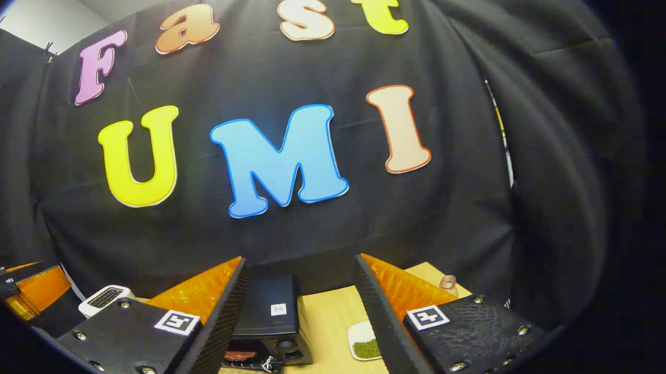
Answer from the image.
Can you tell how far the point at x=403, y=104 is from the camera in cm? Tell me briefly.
Approximately 67.9 centimetres.
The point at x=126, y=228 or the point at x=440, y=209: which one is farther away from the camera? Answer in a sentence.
That's the point at x=440, y=209.
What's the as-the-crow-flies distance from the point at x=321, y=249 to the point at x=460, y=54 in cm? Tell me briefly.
About 92.6 centimetres, straight-line.
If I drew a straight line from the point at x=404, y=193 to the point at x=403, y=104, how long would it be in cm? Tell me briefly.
Estimated: 31.9 centimetres.
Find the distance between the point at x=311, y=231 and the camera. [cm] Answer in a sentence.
It's 65.6 centimetres away.
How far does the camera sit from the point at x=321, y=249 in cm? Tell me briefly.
Looks like 66.8 centimetres.
